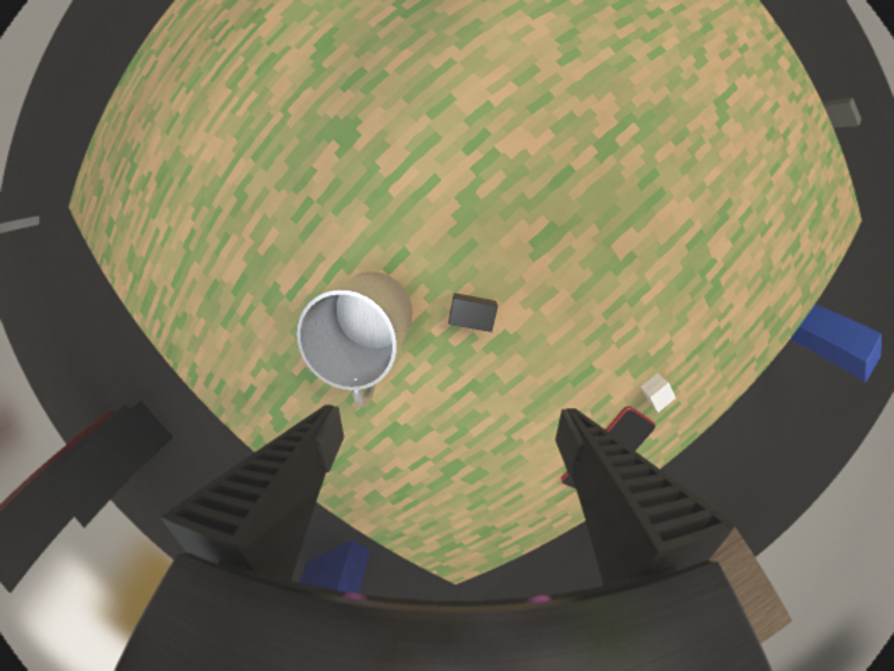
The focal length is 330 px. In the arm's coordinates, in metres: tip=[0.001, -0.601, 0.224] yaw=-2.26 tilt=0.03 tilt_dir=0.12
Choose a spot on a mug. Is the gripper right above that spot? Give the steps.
Mug: pixel (355, 332)
Going straight down, the gripper lands at: (456, 298)
Offset right in the image ≈ -0.111 m
Offset up in the image ≈ -0.043 m
Image right, in the arm's axes = (cos(yaw), sin(yaw)) = (cos(-2.26), sin(-2.26)) = (-0.636, -0.772)
Image up, in the arm's axes = (-sin(yaw), cos(yaw)) = (0.772, -0.636)
Move = offset right × image right + offset up × image up = -0.111 × (-0.636, -0.772) + (-0.043) × (0.772, -0.636) = (0.037, 0.113) m
Goal = tip + move = (0.001, -0.601) + (0.037, 0.113) = (0.038, -0.488) m
Distance to move = √(0.037² + 0.113²) = 0.119 m
Lined up (within 0.02 m)? 0.119 ≥ 0.02, so no
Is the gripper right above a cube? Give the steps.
Cube: pixel (658, 392)
Going straight down, the gripper lands at: (456, 298)
Offset right in the image ≈ 0.246 m
Offset up in the image ≈ -0.103 m
Image right, in the arm's axes = (cos(yaw), sin(yaw)) = (cos(-2.26), sin(-2.26)) = (-0.636, -0.772)
Image up, in the arm's axes = (-sin(yaw), cos(yaw)) = (0.772, -0.636)
Move = offset right × image right + offset up × image up = 0.246 × (-0.636, -0.772) + (-0.103) × (0.772, -0.636) = (-0.236, -0.124) m
Goal = tip + move = (0.001, -0.601) + (-0.236, -0.124) = (-0.235, -0.725) m
Distance to move = √((-0.236)² + (-0.124)²) = 0.267 m
Lined up (within 0.02 m)? 0.267 ≥ 0.02, so no
